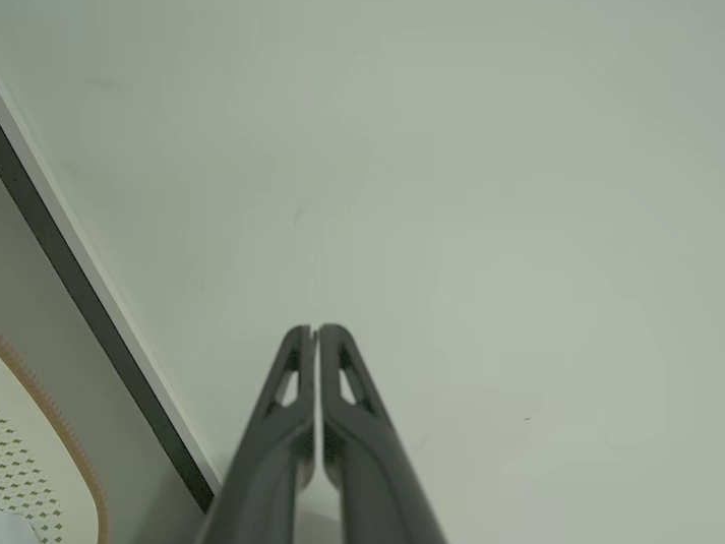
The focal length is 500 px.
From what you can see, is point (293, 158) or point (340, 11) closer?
point (340, 11)

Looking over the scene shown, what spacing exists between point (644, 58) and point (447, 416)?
1.704 ft

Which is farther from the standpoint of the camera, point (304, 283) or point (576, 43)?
point (304, 283)

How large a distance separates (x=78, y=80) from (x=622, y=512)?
104.1cm

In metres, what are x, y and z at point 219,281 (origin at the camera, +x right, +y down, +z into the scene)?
(-0.199, 0.012, 0.673)

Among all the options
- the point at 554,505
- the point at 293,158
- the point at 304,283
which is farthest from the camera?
the point at 554,505

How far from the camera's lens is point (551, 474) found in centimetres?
82.0

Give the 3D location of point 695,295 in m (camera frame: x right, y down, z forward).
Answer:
(0.419, 0.031, 0.669)

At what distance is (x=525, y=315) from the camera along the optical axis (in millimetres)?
689

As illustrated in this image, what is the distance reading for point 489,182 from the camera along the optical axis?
1.996ft

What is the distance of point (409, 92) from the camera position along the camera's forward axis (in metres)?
0.563

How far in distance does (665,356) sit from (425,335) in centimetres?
32.6

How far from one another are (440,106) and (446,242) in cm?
16.4

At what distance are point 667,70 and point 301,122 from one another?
387 millimetres

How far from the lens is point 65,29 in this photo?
1.740ft

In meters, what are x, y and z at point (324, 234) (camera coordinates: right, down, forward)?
(-0.049, -0.048, 0.639)

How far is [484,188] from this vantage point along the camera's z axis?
0.612 metres

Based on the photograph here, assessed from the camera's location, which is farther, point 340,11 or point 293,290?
point 293,290

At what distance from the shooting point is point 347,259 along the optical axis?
2.146 feet

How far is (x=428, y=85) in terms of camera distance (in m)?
0.561

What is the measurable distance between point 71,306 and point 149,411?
21.7 cm

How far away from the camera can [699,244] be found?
0.640m

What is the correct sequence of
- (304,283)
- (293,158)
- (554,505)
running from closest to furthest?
(293,158), (304,283), (554,505)
